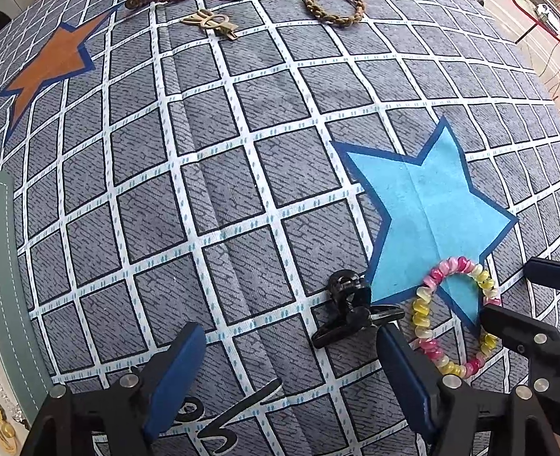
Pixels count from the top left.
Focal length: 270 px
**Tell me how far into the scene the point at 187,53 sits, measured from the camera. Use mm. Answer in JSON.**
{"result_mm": 143}

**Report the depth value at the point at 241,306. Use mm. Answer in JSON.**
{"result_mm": 120}

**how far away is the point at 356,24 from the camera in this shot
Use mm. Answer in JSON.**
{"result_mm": 157}

